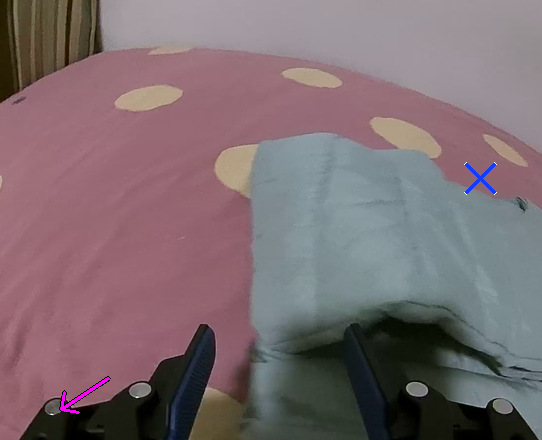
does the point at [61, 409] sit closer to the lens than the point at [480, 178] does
yes
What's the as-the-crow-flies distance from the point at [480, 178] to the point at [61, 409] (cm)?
approx. 50.5 cm
